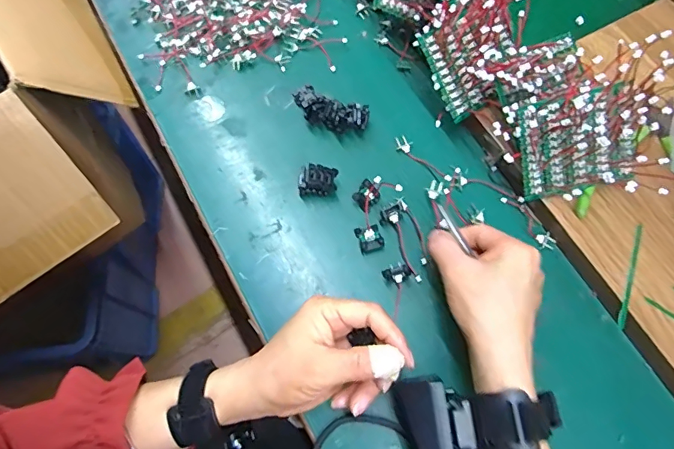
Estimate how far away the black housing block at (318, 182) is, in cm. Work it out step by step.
Opposite edges: (297, 186), (337, 186)
True size ≈ 3.5 cm
Size in the image = 337 - 297 = 40 px
Focal length ≈ 470 px
Depth = focal length · true size / size in the image = 470 · 3.5 / 40 = 41.1 cm
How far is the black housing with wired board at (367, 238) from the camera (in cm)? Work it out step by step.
Opposite edges: (366, 226), (375, 252)
True size ≈ 2.4 cm
Size in the image = √((375 - 366)² + (252 - 226)²) = 28 px
Depth = focal length · true size / size in the image = 470 · 2.4 / 28 = 40.3 cm
